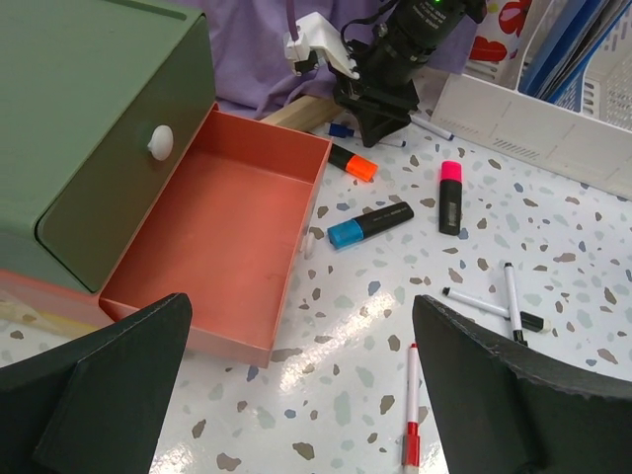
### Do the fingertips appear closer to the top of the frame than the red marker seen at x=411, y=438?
Yes.

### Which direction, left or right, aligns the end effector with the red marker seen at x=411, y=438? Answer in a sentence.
The red marker seen at x=411, y=438 lies to the gripper's right.

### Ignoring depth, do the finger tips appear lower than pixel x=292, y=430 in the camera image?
No.

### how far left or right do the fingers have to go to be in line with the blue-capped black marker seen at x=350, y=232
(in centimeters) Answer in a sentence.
The left/right displacement of the blue-capped black marker seen at x=350, y=232 relative to the tool tip is 4.0 centimeters to the right.

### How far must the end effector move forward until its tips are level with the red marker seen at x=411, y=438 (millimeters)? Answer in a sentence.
Along where the gripper points, the separation between its tips and the red marker seen at x=411, y=438 is 8 millimeters.

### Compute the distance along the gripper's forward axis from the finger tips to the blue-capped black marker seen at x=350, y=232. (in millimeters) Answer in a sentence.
Counting only the direction the gripper points, the blue-capped black marker seen at x=350, y=232 is ahead of the jaw tips by 206 millimeters.

